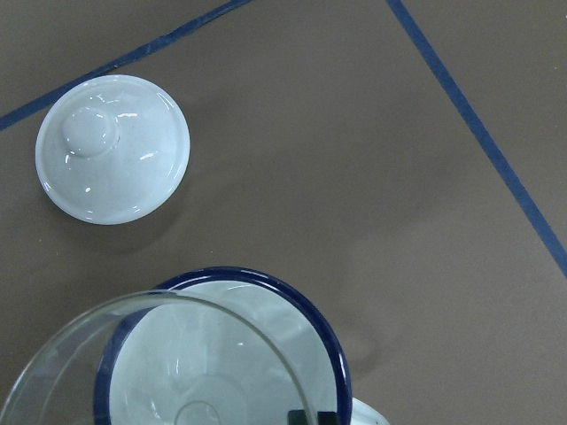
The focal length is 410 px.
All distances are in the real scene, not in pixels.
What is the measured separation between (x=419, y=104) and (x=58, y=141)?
0.25 meters

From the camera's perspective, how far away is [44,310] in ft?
0.92

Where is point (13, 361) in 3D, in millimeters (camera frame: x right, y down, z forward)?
(-181, 99, 274)

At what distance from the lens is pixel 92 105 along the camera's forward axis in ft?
0.92

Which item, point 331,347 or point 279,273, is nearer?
point 331,347

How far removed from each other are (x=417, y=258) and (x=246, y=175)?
130 mm

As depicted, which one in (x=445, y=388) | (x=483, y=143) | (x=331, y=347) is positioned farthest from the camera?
(x=483, y=143)

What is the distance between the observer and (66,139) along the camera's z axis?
0.27m

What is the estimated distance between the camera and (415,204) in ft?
0.93

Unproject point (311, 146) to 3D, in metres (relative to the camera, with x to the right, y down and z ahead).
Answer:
(0.020, -0.048, 0.291)

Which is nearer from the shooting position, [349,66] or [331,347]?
[331,347]

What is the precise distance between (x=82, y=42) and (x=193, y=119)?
0.11 metres

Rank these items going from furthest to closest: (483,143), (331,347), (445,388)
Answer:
(483,143)
(445,388)
(331,347)

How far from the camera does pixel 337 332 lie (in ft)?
0.89

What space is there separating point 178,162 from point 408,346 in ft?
0.65

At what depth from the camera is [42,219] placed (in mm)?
289

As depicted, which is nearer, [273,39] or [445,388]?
[445,388]

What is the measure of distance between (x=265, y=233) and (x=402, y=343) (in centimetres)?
11.6

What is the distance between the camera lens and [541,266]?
0.27 metres

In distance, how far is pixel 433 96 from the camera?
11.55 inches

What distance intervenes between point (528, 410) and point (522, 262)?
0.09 metres

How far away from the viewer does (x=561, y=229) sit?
0.28 meters

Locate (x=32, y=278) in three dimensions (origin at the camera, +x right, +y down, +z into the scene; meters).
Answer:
(-0.173, 0.044, 0.283)
